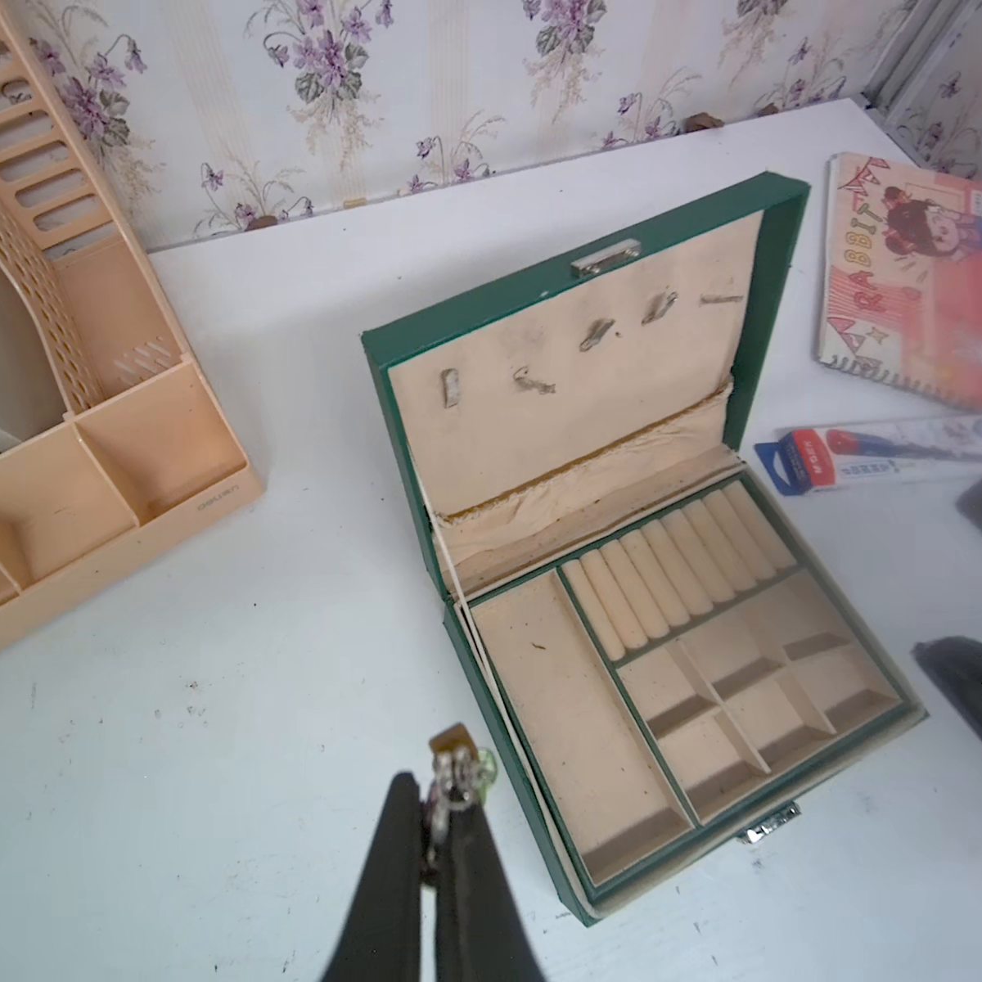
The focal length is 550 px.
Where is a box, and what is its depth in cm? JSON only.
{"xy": [682, 673], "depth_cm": 33.7}
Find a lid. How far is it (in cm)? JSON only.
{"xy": [567, 390], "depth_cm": 31.1}
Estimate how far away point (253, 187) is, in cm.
56.0
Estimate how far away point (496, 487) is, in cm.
33.6
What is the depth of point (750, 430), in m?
0.46
